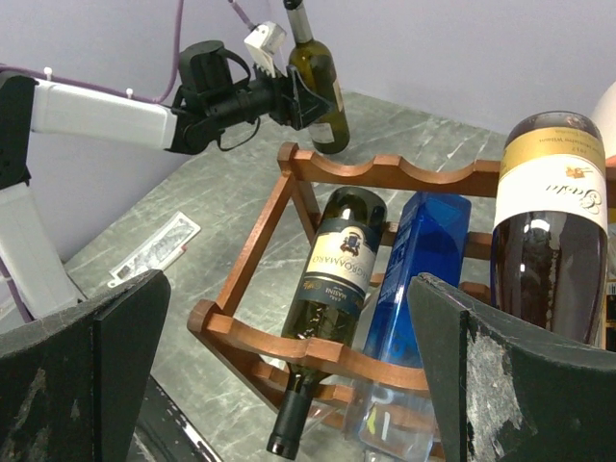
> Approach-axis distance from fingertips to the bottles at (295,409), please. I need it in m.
In the gripper's forward direction, the gap from the tips to the bottles at (295,409) measures 0.043 m.
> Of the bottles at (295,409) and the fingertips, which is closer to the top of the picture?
The fingertips are closer to the top edge than the bottles at (295,409).
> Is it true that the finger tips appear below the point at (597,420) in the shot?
No.
